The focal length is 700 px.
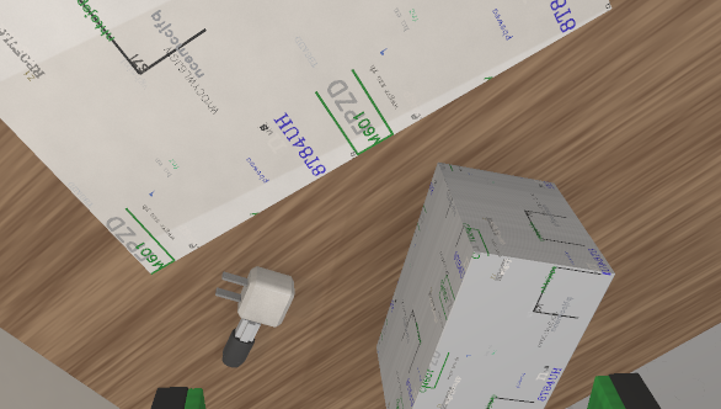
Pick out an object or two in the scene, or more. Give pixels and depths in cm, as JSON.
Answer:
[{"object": "box", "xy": [485, 315], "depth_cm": 34.1}, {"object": "plug", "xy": [240, 343], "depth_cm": 43.6}, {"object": "charger", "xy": [261, 295], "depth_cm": 41.1}]

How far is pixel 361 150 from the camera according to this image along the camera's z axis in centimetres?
39.2

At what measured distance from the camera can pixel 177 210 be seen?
400mm

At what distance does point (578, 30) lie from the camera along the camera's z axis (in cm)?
36.9

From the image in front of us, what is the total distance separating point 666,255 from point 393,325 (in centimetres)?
17.9

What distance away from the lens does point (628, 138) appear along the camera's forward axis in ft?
1.32

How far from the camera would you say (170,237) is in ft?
1.34

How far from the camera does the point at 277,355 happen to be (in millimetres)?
463

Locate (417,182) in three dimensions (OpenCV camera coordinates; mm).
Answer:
(33, -12, 406)

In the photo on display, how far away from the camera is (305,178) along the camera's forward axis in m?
0.40

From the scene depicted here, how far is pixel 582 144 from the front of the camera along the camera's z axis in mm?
403

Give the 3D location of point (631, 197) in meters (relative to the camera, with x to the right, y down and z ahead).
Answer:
(0.162, -0.004, 0.424)
